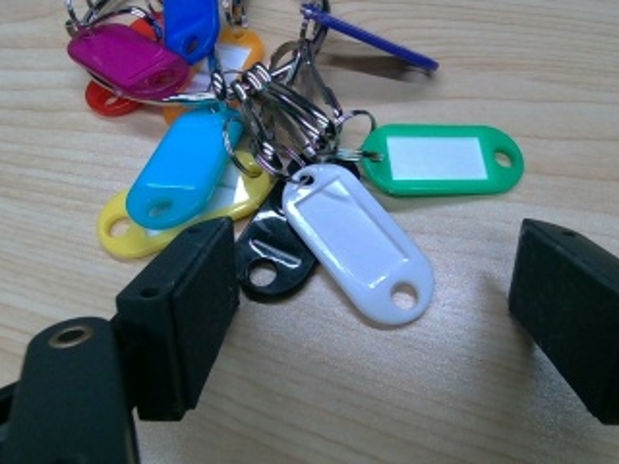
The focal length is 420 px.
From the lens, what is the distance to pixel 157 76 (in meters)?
0.131

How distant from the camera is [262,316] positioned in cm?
10.6

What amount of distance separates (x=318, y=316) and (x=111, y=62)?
100 mm

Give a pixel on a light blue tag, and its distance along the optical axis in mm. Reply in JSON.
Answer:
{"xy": [180, 169], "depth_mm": 112}

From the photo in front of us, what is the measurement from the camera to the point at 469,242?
0.363ft

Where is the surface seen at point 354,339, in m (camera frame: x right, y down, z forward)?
(0.011, 0.026, 0.101)

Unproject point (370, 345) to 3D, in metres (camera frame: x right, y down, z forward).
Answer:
(0.015, 0.027, 0.100)

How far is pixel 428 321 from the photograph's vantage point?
0.334 feet

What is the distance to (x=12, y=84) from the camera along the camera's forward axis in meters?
0.149

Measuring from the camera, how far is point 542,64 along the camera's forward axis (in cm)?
14.0

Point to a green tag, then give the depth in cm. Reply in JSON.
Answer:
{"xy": [440, 157], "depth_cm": 11.8}

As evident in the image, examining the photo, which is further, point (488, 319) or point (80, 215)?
point (80, 215)

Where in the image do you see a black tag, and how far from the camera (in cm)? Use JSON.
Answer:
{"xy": [269, 256], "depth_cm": 11.0}

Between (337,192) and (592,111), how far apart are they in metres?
0.091

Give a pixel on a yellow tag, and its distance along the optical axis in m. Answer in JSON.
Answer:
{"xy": [124, 232], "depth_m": 0.118}

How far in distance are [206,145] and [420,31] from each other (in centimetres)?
9.2

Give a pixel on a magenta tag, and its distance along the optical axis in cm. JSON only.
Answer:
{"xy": [124, 58], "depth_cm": 13.3}

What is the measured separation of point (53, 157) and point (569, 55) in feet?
0.571

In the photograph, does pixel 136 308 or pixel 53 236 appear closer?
pixel 136 308

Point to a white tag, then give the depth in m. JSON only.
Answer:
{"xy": [362, 240], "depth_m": 0.106}

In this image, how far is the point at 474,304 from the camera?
0.103 m

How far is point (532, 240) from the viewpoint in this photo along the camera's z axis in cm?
8.1
